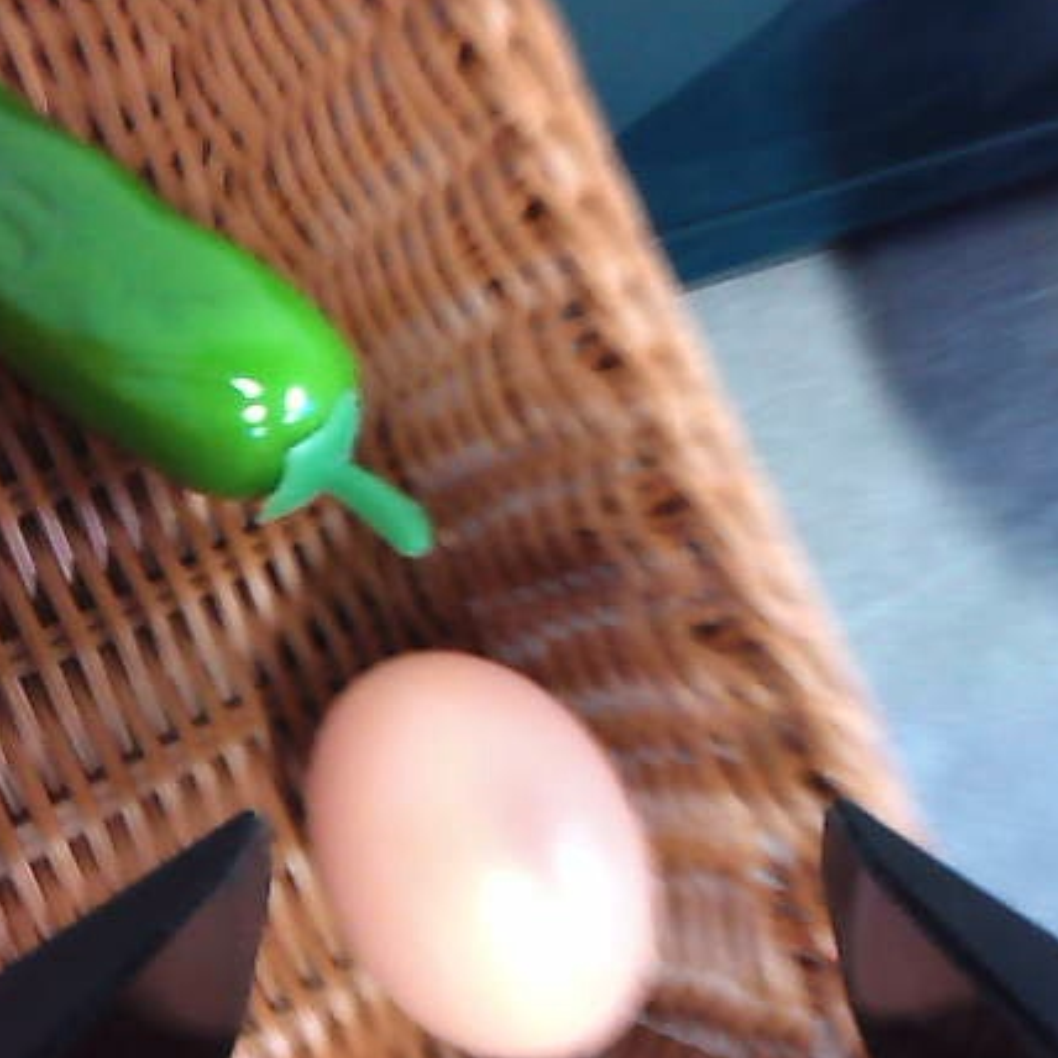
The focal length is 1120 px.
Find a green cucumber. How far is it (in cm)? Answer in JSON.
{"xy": [40, 233], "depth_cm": 14.3}
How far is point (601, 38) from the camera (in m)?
0.226
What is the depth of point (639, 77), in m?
0.228
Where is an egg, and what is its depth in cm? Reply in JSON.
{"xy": [485, 849], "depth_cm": 14.8}
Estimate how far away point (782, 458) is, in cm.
23.5
